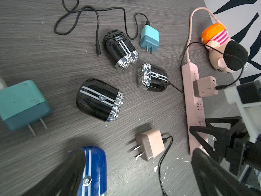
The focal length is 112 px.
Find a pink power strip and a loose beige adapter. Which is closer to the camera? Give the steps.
Pink power strip: at (193, 102), depth ≈ 28.8 cm
Loose beige adapter: at (150, 145), depth ≈ 19.9 cm
Depths: 19.9 < 28.8
Closer to the camera: loose beige adapter
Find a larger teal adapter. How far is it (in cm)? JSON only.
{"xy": [19, 102], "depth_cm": 13.0}
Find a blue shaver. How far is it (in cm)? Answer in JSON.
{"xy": [94, 168], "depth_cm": 14.6}
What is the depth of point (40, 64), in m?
0.17
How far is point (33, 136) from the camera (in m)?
0.15
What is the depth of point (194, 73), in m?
0.31
